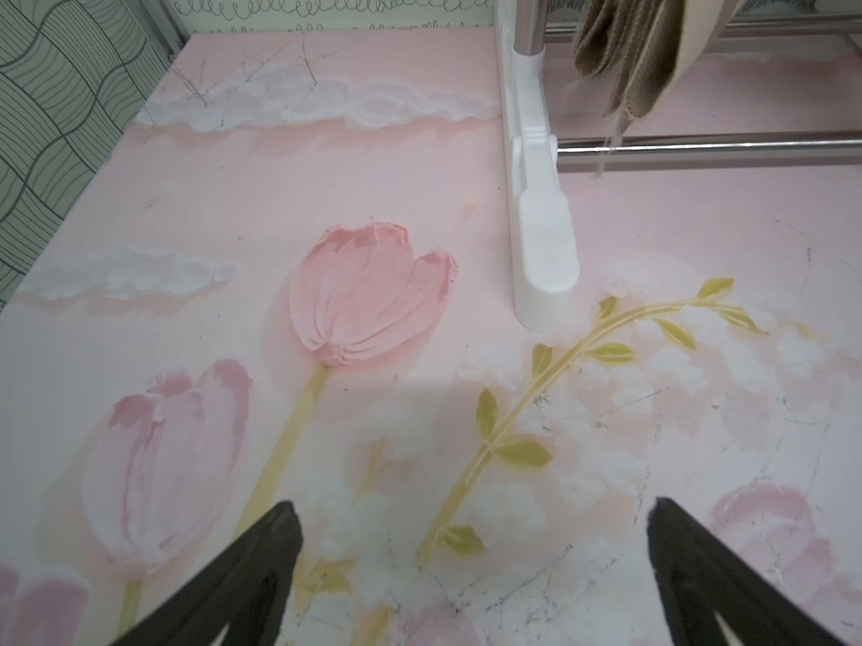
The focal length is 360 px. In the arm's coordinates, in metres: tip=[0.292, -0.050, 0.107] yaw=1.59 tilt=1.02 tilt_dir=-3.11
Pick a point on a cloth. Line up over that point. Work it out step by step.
Cloth: pixel (680, 25)
Spot straight below the gripper: (479, 534)
Gap right in the picture: about 0.101 m
Gap up in the picture: about 0.196 m
Picture right, in the arm's axes = (cos(yaw), sin(yaw)) = (cos(1.59), sin(1.59)) = (-0.019, 1.000)
Picture up, in the arm's axes = (-sin(yaw), cos(yaw)) = (-1.000, -0.019)
Move = gap right * picture right + gap up * picture up = 0.101 * (-0.019, 1.000) + 0.196 * (-1.000, -0.019) = (-0.198, 0.097) m
New position = tip + move = (0.292, -0.050) + (-0.198, 0.097) = (0.094, 0.047) m
Distance to move = sqrt((-0.198)^2 + 0.097^2) = 0.220 m
Lined up before moving (within 0.02 m)? 0.220 >= 0.02, so no
